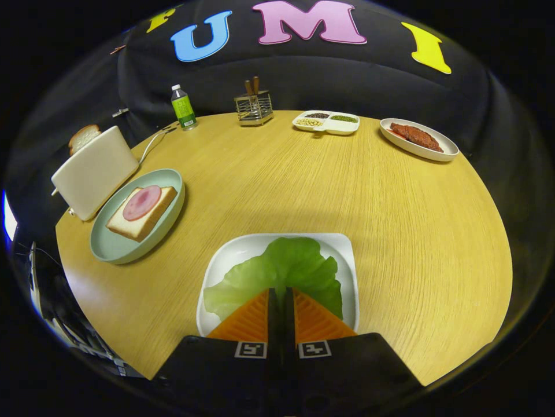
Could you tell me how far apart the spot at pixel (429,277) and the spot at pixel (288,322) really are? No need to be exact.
About 159 mm.
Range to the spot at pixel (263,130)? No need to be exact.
Approximately 449 mm.
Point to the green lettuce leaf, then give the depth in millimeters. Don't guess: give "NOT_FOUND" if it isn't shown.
(284,266), 153 mm
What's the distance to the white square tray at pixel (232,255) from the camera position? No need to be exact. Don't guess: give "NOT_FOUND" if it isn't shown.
It's roughly 188 mm from the lens.
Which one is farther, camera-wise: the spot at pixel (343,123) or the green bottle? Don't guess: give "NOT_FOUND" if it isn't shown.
The green bottle is deeper.
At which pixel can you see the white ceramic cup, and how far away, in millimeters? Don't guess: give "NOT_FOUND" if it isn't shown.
NOT_FOUND
